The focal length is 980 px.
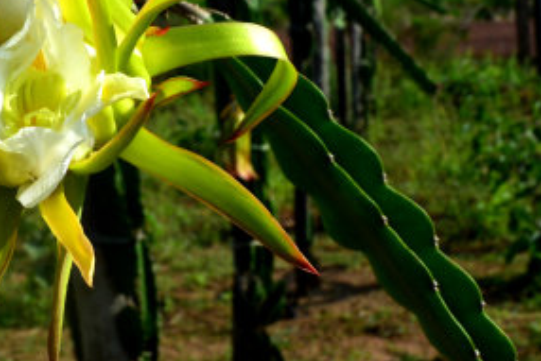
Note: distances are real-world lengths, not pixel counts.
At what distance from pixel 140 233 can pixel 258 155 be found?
2.08 feet

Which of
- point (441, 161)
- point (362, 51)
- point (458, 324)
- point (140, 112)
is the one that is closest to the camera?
point (140, 112)

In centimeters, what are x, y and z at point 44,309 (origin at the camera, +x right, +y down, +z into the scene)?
(-73, 41, 315)

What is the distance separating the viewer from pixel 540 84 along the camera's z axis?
6329mm

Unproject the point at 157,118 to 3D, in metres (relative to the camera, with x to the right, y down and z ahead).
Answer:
(-0.59, -0.33, 5.15)

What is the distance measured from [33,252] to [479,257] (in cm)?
182

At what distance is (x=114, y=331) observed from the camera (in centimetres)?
101

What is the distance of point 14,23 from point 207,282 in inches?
124

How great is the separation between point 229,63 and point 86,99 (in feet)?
0.65

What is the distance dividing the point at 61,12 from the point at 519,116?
578cm

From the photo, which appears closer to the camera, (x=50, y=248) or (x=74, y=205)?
(x=74, y=205)

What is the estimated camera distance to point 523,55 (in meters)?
8.25

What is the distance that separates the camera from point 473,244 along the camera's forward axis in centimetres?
374

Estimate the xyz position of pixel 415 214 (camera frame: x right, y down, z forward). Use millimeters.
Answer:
(83, 19, 575)

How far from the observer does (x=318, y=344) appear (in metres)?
2.90

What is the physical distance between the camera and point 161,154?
33 centimetres

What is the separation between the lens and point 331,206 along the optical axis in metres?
0.57

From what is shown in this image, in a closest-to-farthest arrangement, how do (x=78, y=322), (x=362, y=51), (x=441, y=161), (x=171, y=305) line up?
(x=78, y=322) < (x=171, y=305) < (x=441, y=161) < (x=362, y=51)

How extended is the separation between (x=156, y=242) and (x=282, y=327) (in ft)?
2.91

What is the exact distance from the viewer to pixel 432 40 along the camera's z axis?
25.8 feet

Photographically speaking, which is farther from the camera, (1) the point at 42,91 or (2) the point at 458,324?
(2) the point at 458,324

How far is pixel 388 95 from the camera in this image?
6.25m

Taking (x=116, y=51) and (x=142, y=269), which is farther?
(x=142, y=269)
